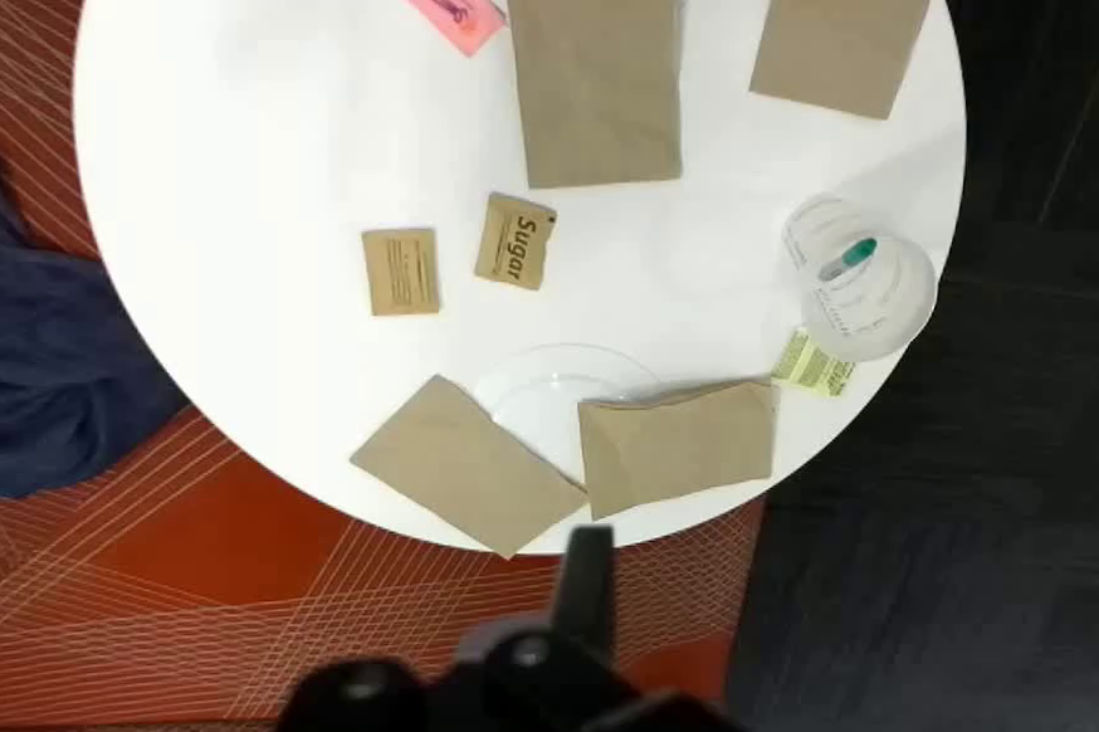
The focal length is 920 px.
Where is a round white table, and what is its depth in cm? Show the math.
Position in the image: (277, 189)
Edge pixels: (113, 278), (939, 278)
Apparent size = 939 − 113 = 826 px
True size ≈ 56.6 cm
Depth = focal length × true size / apparent size = 920 × 56.6 / 826 = 63.0 cm
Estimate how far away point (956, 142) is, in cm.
67.2
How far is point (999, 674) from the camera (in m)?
2.209
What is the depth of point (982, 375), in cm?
171.0
